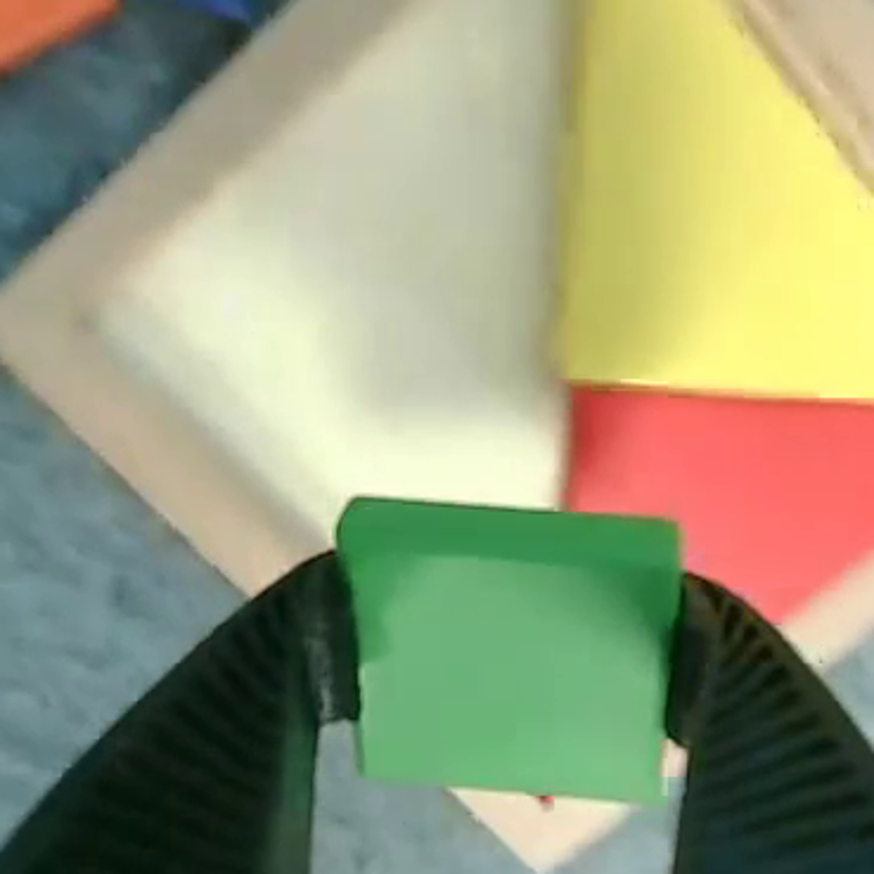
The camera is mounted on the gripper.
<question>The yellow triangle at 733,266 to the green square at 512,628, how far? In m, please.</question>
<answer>0.062m.</answer>
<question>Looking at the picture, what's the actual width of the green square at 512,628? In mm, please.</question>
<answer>33mm.</answer>
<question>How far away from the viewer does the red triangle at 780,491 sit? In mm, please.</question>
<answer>155mm.</answer>
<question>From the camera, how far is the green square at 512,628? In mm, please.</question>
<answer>113mm.</answer>
